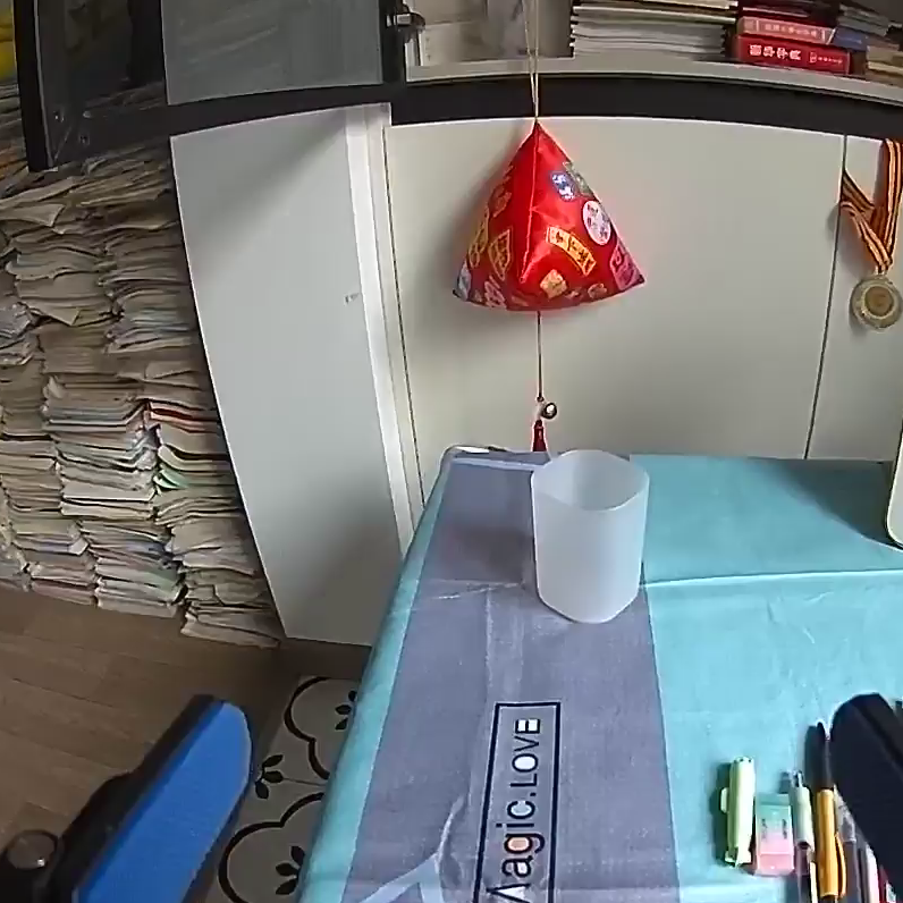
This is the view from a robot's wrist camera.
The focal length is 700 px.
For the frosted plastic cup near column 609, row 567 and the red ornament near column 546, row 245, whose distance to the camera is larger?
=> The red ornament
